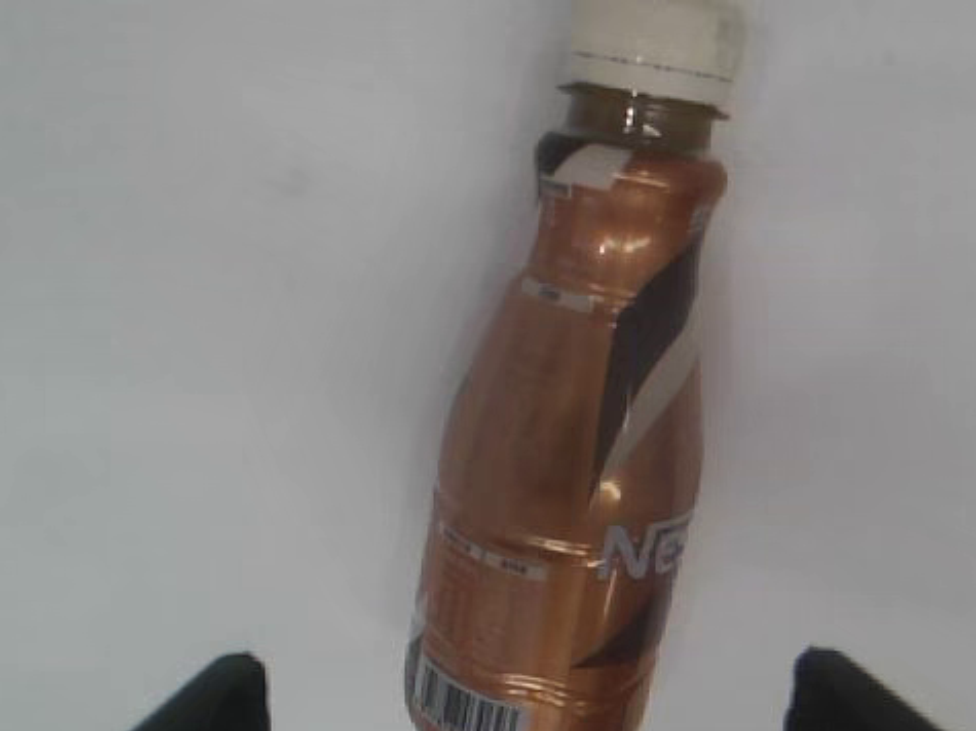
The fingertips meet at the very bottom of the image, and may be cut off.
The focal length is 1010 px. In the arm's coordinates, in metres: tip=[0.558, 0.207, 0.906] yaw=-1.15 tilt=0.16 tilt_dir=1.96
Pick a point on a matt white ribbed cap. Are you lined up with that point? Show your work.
Matt white ribbed cap: pixel (672, 50)
Spot straight below the gripper: (588, 474)
Gap right in the image ≈ 0.011 m
Gap up in the image ≈ 0.076 m
Image right, in the arm's axes = (cos(yaw), sin(yaw)) = (cos(-1.15), sin(-1.15)) = (0.408, -0.913)
Image up, in the arm's axes = (-sin(yaw), cos(yaw)) = (0.913, 0.408)
Move = gap right × image right + gap up × image up = 0.011 × (0.408, -0.913) + 0.076 × (0.913, 0.408) = (0.074, 0.021) m
Goal = tip + move = (0.558, 0.207) + (0.074, 0.021) = (0.632, 0.228) m
Length of the move = √(0.074² + 0.021²) = 0.077 m
Lined up (within 0.02 m)? 0.077 ≥ 0.02, so no
